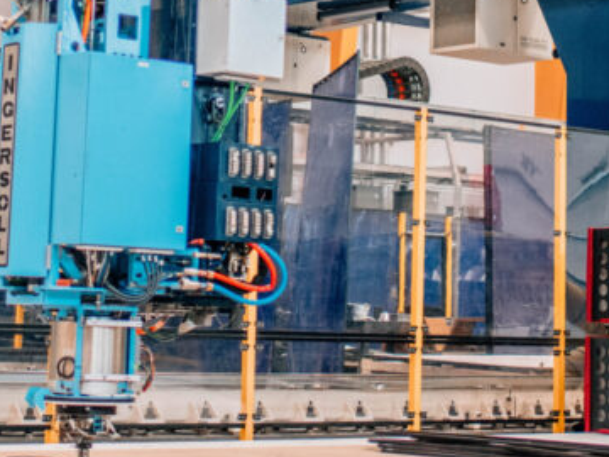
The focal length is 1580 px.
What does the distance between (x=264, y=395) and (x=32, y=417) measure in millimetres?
1465

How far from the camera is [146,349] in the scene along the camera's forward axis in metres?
7.76

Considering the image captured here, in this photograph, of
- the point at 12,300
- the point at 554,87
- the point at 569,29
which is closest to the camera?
the point at 12,300

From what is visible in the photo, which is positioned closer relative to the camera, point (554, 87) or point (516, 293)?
point (516, 293)

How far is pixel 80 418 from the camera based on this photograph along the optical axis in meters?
6.68

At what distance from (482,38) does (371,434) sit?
8.36 ft

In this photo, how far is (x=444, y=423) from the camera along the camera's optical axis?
10074 millimetres

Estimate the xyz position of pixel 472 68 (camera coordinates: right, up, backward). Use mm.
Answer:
(2033, 1934, -19035)

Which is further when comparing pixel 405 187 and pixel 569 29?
pixel 405 187

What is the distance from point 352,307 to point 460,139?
167cm

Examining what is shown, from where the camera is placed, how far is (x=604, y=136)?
387 inches

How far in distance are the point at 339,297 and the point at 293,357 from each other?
46 cm

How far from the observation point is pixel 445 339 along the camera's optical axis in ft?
32.4

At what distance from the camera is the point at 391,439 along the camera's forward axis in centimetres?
838

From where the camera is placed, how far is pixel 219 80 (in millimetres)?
7202

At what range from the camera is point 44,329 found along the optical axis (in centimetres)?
887

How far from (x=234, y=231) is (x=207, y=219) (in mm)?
127

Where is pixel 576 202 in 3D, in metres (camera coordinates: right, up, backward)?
(1.78, 0.18, -10.42)

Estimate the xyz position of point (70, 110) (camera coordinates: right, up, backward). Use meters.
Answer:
(-0.97, 0.48, -6.46)

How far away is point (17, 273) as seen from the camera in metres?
6.50

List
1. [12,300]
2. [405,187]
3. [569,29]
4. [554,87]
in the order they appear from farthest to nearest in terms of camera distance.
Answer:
[554,87] → [405,187] → [569,29] → [12,300]

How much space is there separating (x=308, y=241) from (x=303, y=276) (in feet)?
0.71
